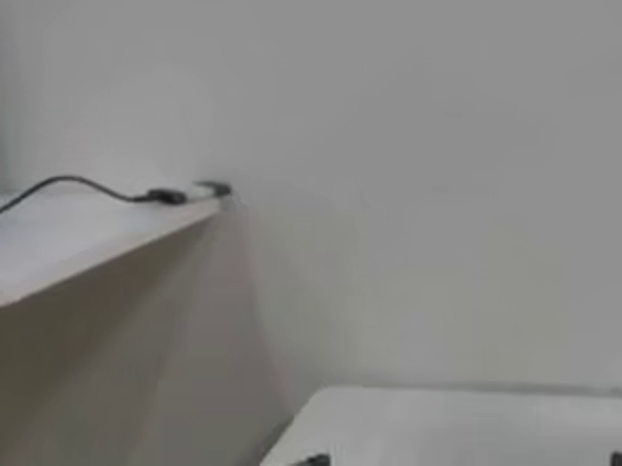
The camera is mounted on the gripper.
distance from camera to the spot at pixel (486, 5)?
26.0in

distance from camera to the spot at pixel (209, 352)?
32.6in

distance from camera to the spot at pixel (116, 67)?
31.7in

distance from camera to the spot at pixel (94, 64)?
32.0in

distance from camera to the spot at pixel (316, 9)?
28.3in

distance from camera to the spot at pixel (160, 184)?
32.0in

